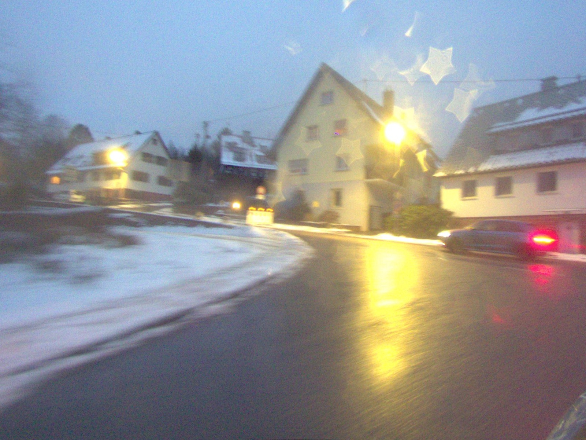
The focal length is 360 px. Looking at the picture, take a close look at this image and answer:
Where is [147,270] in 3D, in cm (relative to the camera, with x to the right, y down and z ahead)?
(-285, 96, 720)

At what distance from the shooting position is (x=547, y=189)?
1832 cm

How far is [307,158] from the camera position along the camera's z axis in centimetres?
3138

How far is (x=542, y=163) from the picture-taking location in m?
18.2

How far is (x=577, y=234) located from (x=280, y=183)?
863 inches

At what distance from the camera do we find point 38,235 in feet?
23.3

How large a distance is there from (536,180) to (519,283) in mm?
14008

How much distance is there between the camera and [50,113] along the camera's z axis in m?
7.90

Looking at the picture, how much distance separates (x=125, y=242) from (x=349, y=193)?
2123cm

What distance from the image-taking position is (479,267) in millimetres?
9671

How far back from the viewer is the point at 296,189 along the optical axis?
1191 inches

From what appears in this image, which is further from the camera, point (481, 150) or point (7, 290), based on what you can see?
point (481, 150)

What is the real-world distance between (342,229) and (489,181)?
10411 millimetres

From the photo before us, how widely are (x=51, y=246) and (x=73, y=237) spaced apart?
597mm

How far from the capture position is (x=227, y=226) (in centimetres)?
1850

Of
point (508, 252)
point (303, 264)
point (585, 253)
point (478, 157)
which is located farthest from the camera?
point (478, 157)

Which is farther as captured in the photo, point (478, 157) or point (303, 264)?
point (478, 157)

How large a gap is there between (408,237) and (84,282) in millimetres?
17627

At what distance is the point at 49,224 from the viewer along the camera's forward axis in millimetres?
7104

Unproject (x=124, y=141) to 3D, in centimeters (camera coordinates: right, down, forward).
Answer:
(-2483, -1111, 5412)

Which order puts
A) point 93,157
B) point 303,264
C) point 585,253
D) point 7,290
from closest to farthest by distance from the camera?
point 7,290, point 303,264, point 585,253, point 93,157

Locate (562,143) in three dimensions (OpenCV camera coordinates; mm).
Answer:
(13633, -3728, 18052)

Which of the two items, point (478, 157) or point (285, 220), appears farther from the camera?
point (285, 220)
